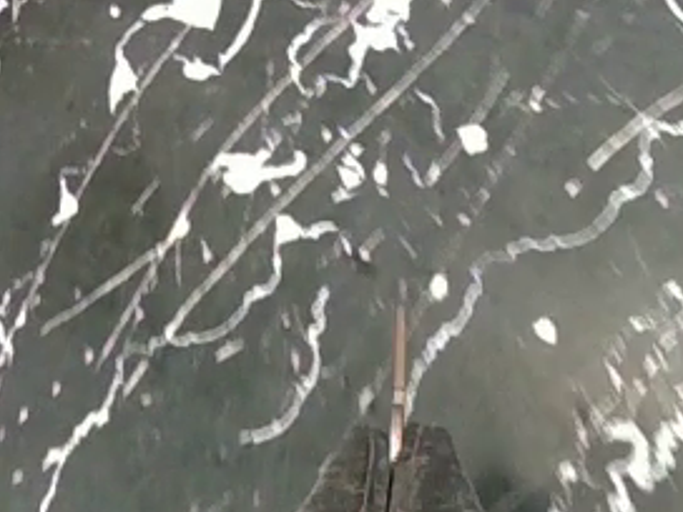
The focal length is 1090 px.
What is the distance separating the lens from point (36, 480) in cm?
26.8

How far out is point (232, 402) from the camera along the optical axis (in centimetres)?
25.9

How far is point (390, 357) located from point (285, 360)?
0.083ft

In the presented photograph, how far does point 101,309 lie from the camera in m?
0.272

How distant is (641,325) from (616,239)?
2.0cm

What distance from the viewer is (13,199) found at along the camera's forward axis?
284 mm

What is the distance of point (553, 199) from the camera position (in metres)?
0.249

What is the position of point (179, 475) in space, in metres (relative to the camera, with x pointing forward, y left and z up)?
(0.259, 0.037, -0.052)

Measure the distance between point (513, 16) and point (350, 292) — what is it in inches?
3.01

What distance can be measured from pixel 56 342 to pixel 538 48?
136 millimetres

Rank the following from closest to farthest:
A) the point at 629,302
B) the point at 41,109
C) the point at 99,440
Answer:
the point at 629,302, the point at 99,440, the point at 41,109

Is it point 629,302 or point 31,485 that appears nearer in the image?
point 629,302

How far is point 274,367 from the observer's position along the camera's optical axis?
0.258m

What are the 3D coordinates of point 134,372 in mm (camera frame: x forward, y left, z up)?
(267, 49, -28)

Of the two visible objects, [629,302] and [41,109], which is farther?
[41,109]

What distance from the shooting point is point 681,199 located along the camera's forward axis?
242mm

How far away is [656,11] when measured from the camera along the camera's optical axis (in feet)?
0.827

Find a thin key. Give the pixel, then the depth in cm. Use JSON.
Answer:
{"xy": [397, 367], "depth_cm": 25.0}
